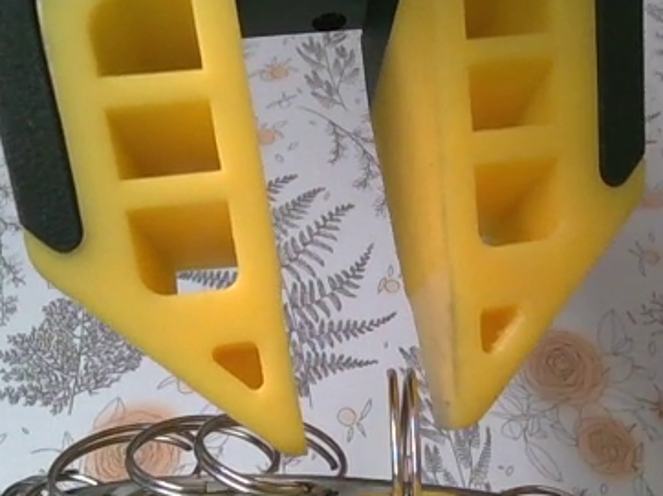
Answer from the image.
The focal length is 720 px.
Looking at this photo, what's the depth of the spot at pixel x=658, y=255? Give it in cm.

~36.8 centimetres.

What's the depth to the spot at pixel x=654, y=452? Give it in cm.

~30.1 centimetres.

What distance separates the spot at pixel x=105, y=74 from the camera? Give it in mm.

~81 millimetres.

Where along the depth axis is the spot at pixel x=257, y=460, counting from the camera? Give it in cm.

~30.2 centimetres.

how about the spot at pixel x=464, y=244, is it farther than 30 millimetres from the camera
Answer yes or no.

Yes.

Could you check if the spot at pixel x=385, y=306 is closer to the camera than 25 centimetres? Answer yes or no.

No.

